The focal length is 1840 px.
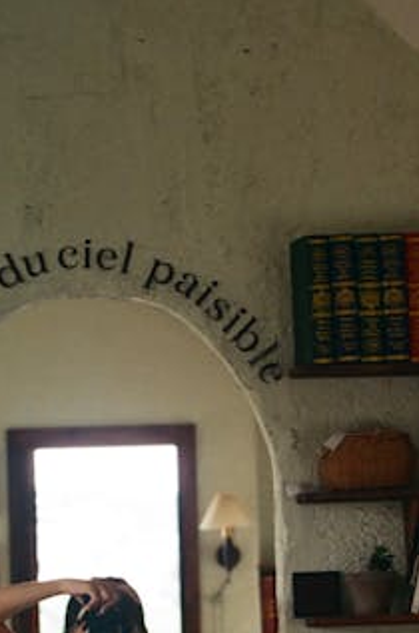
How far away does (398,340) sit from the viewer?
4858 mm

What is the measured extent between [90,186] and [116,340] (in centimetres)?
390

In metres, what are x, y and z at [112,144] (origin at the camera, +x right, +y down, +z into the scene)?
(-0.26, -0.46, 5.03)

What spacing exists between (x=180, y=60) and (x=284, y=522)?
1.29 meters

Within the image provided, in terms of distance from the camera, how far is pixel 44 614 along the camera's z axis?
8782 mm

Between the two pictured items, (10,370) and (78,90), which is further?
(10,370)

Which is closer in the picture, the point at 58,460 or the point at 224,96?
the point at 224,96

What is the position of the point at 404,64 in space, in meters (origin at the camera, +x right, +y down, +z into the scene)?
(0.53, -0.69, 5.14)

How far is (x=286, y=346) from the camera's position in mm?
5006

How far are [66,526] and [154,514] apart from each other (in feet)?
1.40

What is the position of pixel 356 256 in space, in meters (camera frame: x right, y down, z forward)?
(0.38, -0.16, 4.86)

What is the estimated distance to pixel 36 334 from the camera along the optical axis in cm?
884

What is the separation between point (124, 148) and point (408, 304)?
0.88 m

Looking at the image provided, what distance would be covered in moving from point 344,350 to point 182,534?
4.06m

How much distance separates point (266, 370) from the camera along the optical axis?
16.4 ft

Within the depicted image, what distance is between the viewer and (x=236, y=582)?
28.7 feet

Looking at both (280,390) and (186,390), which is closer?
(280,390)

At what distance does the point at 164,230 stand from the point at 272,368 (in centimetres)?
47

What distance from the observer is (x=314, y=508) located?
495 cm

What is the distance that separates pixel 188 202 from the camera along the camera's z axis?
5.03 metres

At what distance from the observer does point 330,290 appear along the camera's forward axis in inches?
191
